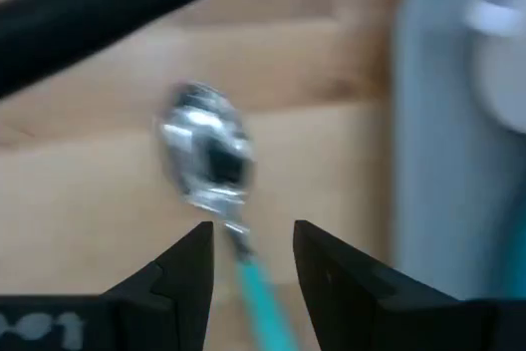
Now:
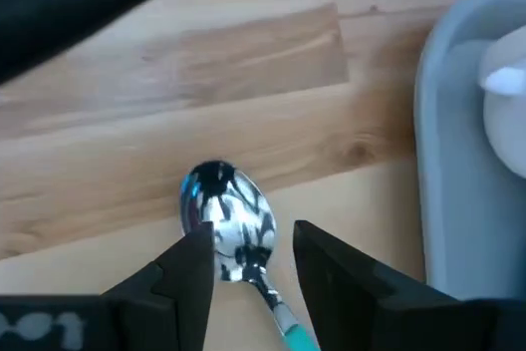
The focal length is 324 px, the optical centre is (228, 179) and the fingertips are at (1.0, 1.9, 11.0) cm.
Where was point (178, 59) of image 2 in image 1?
out of view
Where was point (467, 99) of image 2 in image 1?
[456, 42]
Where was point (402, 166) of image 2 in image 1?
[383, 106]
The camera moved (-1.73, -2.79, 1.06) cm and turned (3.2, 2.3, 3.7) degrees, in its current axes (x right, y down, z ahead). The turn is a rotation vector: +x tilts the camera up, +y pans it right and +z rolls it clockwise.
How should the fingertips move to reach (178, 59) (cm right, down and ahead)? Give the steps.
Match in image 1: out of view, so can't triangulate
Depth ~ 14.1 cm
Right of the camera = (x - centre x) * depth / focal length = (178 - 228) * 14.1 / 324 = -2.2 cm
Down from the camera = (y - centre y) * depth / focal length = (59 - 179) * 14.1 / 324 = -5.2 cm
From the fingertips = (right, down, depth) - fingertips = (-2.2, -5.2, 14.1) - (1.0, 1.9, 11.0) = (-3.2, -7.1, 3.1) cm
Would the fingertips close on that exact spot? no
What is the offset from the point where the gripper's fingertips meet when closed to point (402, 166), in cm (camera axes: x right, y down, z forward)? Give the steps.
Match in image 1: (383, 106)
Lens distortion: small
With the camera's turn undone = (383, 106) rotated by (-3.2, -2.3, -3.7) degrees = (361, 117)
Shift in y = 117 - 166 = -49 px
Pixels from centre = 117 - 179 = -62 px
Depth = (focal length * move down - pixels from centre * move ahead) / shift = (324 * (-2.79) - (-62) * 1.06) / (-49) = (-903.96 - (-65.72)) / (-49) = -838.24 / (-49) = 17.1 cm
Right of the camera = (x - centre x) * depth / focal length = (402 - 228) * 17.1 / 324 = 9.2 cm
Down from the camera = (y - centre y) * depth / focal length = (166 - 179) * 17.1 / 324 = -0.7 cm
From the fingertips = (right, down, depth) - fingertips = (9.2, -0.7, 17.1) - (1.0, 1.9, 11.0) = (8.2, -2.6, 6.1) cm
Would the fingertips close on that exact spot? no
